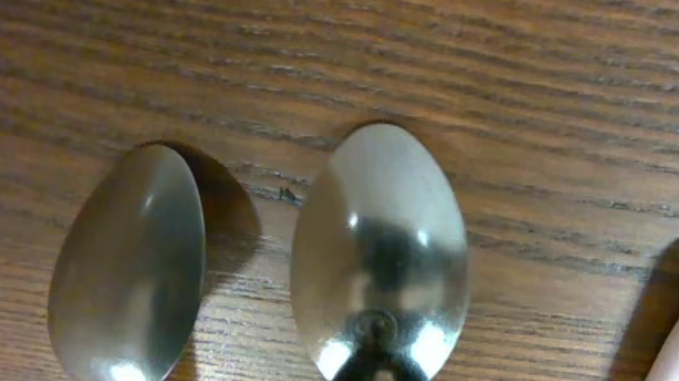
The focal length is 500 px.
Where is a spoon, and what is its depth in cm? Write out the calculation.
Location: (126, 286)
Edges: (49, 296), (190, 331)
Span in the image = sqrt((190 - 49)^2 + (331 - 296)^2) = 145 px
Real span ≈ 2.5 cm
Depth = focal length * real span / span in the image = 500 * 2.5 / 145 = 8.6 cm
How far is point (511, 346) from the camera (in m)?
0.090
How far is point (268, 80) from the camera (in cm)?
7.7
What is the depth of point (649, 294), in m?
0.083
